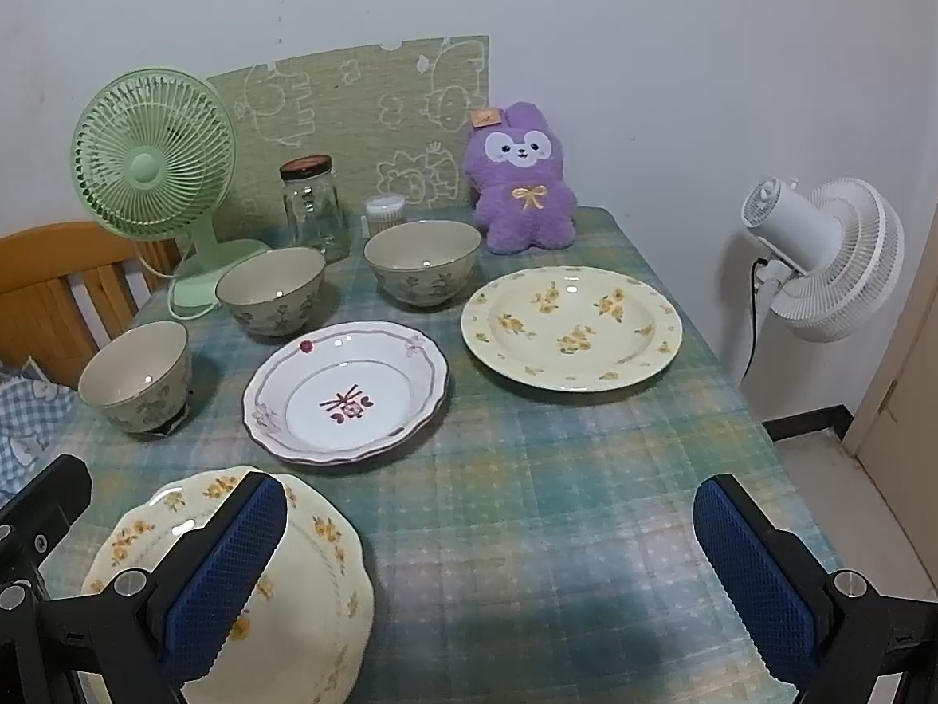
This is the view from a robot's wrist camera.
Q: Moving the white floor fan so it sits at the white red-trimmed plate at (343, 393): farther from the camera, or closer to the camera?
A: closer
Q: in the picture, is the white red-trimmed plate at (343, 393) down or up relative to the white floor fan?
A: down
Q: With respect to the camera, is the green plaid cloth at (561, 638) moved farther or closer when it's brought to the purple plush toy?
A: farther
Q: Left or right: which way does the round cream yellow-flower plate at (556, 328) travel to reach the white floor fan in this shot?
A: right
